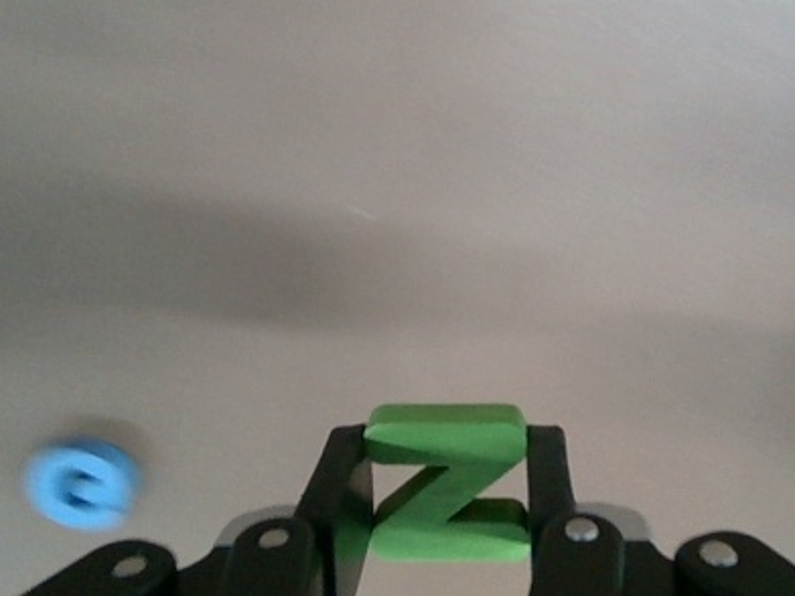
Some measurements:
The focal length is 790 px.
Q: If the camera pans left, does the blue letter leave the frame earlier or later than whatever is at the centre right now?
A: Later
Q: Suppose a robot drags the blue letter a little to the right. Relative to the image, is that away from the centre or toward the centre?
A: Toward the centre
